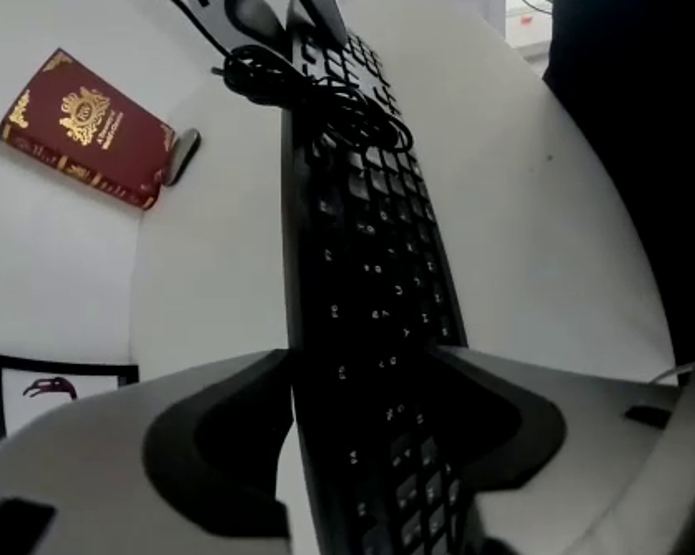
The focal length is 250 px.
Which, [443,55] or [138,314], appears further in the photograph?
[138,314]

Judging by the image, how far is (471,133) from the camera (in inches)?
6.99

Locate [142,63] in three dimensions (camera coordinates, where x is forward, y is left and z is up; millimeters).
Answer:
(336, 473, 448)

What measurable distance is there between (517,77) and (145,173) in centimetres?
54.3

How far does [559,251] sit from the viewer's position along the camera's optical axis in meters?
0.15

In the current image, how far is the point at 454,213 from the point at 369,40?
0.884 feet

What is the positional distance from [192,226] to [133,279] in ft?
0.55

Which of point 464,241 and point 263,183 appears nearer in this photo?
point 464,241

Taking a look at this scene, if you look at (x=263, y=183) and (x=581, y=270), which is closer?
(x=581, y=270)

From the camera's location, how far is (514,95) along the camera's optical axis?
163mm

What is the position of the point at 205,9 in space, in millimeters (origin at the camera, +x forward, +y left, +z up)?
(91, 96, 167)

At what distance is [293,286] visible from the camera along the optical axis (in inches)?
4.20

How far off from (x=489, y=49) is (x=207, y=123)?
1.419 ft

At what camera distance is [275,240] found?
24.1 centimetres

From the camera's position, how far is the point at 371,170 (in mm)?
133

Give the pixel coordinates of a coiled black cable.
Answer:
(315, 83)

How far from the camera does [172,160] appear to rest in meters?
0.34

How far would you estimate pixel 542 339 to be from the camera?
0.480 ft
